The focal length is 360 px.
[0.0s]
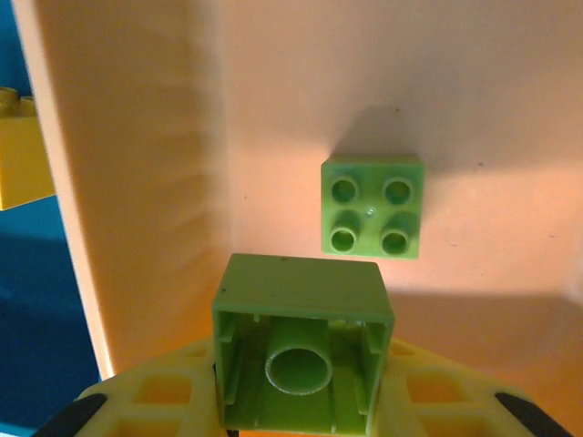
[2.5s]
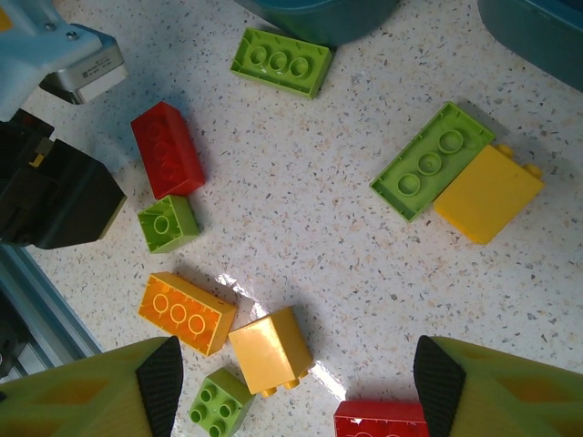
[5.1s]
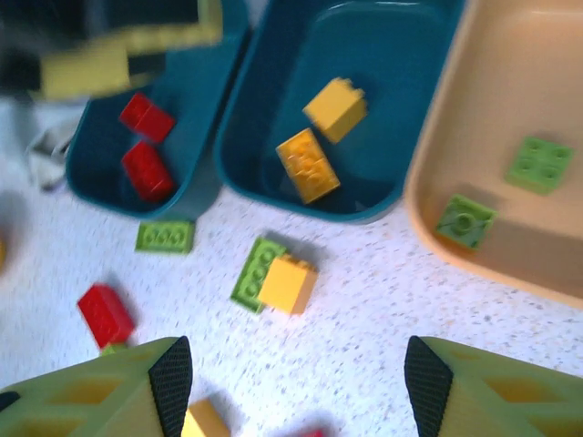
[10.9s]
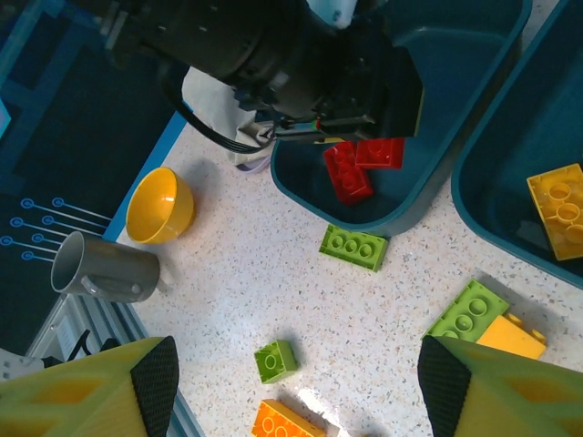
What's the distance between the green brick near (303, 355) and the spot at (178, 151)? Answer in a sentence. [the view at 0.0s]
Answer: As the crow flies, the green brick near (303, 355) to the spot at (178, 151) is 0.08 metres.
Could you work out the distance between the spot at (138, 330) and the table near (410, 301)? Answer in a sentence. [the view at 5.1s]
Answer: Taking depth into account, the spot at (138, 330) and the table near (410, 301) are 0.27 metres apart.
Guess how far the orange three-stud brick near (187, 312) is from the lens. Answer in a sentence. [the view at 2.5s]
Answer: The range from the camera to the orange three-stud brick near (187, 312) is 0.24 metres.
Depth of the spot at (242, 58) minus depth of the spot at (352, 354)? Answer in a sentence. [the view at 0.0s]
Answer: The spot at (242, 58) is farther from the camera than the spot at (352, 354) by 0.05 metres.
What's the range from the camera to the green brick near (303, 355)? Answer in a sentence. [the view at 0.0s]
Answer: By my estimate, the green brick near (303, 355) is 0.08 metres from the camera.
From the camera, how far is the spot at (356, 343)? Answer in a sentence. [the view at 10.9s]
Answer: From the lens, the spot at (356, 343) is about 0.32 metres away.
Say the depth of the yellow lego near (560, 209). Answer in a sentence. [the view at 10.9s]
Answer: The range from the camera to the yellow lego near (560, 209) is 0.24 metres.
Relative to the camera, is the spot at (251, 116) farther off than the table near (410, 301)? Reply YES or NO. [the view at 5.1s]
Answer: YES
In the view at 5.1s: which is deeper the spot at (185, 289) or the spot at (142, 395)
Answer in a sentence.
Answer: Depth comparison of the spot at (185, 289) and the spot at (142, 395): the farther is the spot at (185, 289).
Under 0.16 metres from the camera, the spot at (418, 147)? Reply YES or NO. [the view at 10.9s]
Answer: NO
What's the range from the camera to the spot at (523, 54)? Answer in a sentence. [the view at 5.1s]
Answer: The photo places the spot at (523, 54) at a depth of 0.29 metres.
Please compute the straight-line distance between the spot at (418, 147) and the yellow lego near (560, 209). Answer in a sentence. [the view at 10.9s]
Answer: The straight-line distance between the spot at (418, 147) and the yellow lego near (560, 209) is 0.13 metres.
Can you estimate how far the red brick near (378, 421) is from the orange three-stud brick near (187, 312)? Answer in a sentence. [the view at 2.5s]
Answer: From the orange three-stud brick near (187, 312) to the red brick near (378, 421) it is 0.13 metres.
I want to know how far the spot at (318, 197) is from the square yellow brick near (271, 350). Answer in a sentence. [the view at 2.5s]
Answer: A straight line from the spot at (318, 197) to the square yellow brick near (271, 350) would be 0.10 metres long.
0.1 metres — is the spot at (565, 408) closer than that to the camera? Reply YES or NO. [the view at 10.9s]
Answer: YES
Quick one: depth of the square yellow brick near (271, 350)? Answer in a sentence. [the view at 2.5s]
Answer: Seen from the camera, the square yellow brick near (271, 350) lies at a depth of 0.20 metres.
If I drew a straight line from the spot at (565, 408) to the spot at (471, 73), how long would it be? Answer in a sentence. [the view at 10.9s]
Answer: The Euclidean distance from the spot at (565, 408) to the spot at (471, 73) measures 0.35 metres.
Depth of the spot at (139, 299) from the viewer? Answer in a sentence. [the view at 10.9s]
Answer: Along the camera's viewing axis, the spot at (139, 299) is 0.51 metres out.
